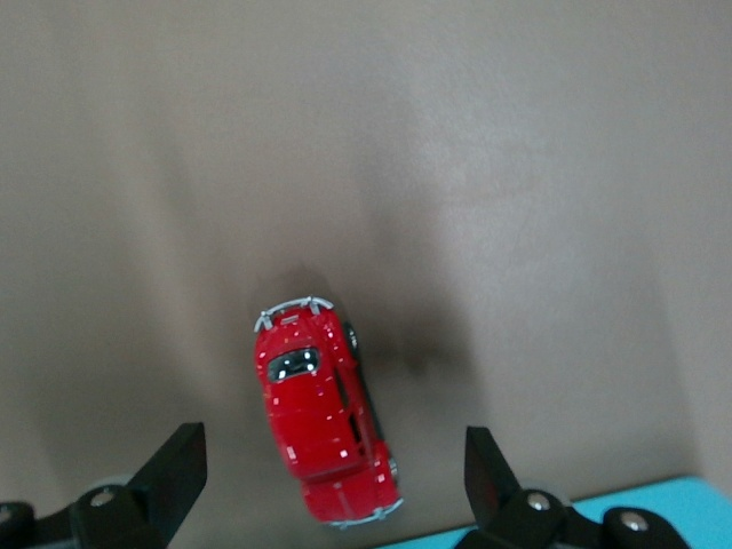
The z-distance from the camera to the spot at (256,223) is 21 centimetres.
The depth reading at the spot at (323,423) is 18 centimetres.
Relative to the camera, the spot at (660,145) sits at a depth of 19 centimetres.
